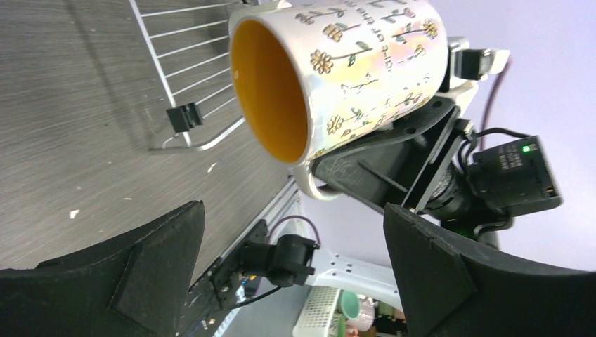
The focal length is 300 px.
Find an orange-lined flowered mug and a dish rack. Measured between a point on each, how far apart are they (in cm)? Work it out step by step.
Orange-lined flowered mug: pixel (340, 61), depth ≈ 14.8 cm
Dish rack: pixel (313, 323), depth ≈ 80.6 cm
Offset across the image ≈ 46.1 cm
Depth offset = 80.6 − 14.8 = 65.8 cm
Straight-line distance = √(offset across the image² + depth offset²) = √(46.1² + 65.8²) = 80.3 cm
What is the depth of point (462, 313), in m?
0.08
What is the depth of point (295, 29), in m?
0.14
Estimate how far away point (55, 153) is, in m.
0.30
